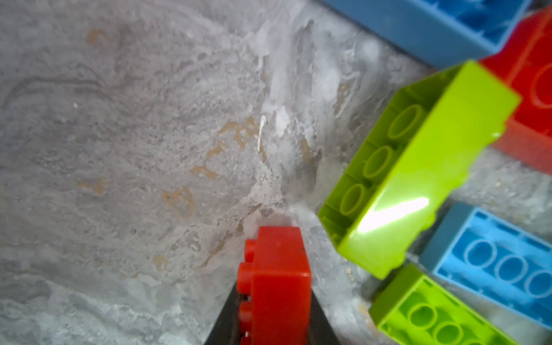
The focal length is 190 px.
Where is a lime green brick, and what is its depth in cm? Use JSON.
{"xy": [445, 115], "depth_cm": 5.6}
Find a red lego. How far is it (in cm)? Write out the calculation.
Location: (274, 276)
Opposite edges: (237, 285), (310, 285)
Size in pixels = 310 - 237 = 73 px
Actual size ≈ 2.6 cm
Depth = focal length × actual size / size in pixels = 190 × 2.6 / 73 = 6.8 cm
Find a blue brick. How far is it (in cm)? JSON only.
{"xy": [484, 254], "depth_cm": 8.6}
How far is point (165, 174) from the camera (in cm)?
9.2
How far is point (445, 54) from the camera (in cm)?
6.9
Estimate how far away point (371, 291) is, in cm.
10.1
